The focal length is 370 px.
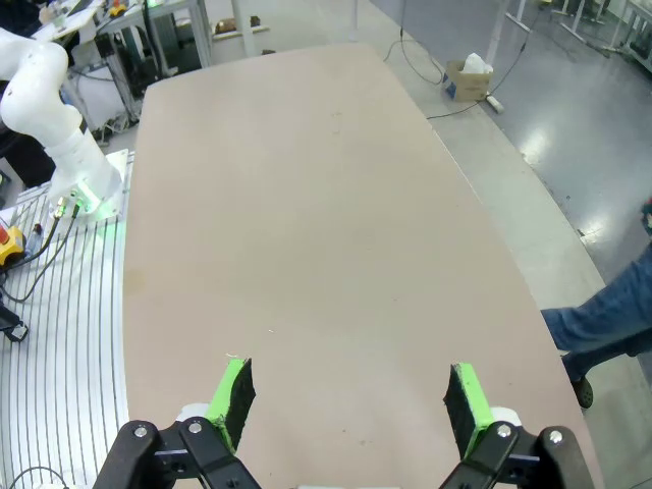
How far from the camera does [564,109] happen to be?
224.2 centimetres

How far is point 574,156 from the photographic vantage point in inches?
77.40

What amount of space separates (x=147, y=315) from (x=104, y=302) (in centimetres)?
25.8

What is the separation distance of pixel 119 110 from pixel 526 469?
9.040 ft

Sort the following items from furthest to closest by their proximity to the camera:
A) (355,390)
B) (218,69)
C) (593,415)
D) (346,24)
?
(346,24)
(593,415)
(218,69)
(355,390)

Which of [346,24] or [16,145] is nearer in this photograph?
[16,145]

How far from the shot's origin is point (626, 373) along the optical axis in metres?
1.24

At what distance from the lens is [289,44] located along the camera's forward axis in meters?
2.77

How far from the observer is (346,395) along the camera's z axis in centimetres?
43.2

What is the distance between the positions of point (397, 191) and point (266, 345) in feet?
1.08

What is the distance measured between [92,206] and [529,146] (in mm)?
2297

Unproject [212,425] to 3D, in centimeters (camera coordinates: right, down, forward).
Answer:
(-3.1, 4.6, 9.0)

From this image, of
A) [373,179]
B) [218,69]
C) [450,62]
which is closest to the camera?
[373,179]

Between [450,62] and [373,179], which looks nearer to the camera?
[373,179]

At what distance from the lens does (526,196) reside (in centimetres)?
178.4

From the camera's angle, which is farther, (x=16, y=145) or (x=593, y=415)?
(x=16, y=145)

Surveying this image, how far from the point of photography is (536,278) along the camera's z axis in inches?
60.07

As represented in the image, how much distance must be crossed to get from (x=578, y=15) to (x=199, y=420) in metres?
5.61

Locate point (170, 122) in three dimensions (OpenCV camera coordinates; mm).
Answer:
(-345, -298, 729)

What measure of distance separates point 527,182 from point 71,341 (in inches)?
84.45

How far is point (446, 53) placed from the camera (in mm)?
2578

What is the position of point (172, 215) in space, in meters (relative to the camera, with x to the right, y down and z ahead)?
(-0.263, -0.071, 0.590)

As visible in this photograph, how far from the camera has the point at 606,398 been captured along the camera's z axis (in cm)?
119.2
